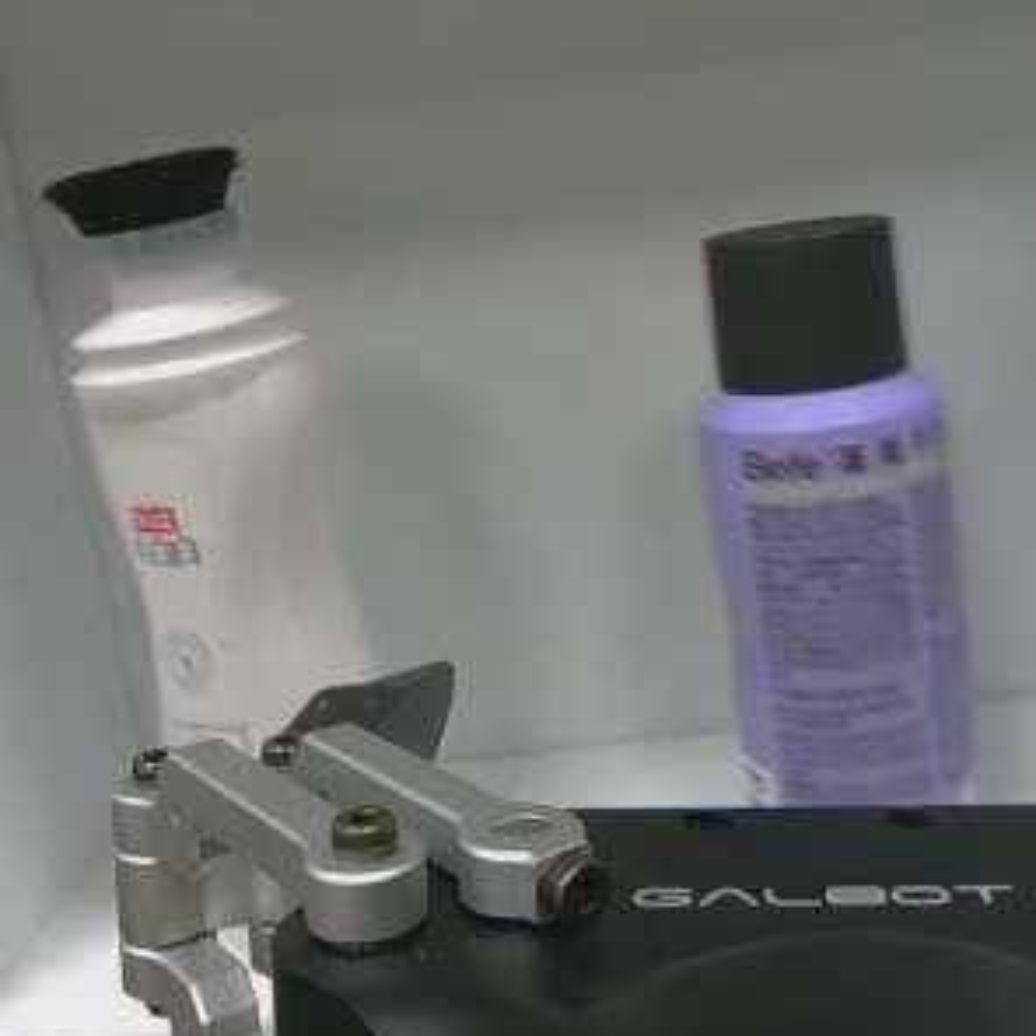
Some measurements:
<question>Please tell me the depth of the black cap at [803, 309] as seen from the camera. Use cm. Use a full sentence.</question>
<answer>The estimated depth of the black cap at [803, 309] from the camera is 23.3 centimeters.</answer>
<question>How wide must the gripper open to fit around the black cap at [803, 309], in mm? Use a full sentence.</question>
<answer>To fit around the black cap at [803, 309], the fingers should spread 31 millimeters.</answer>
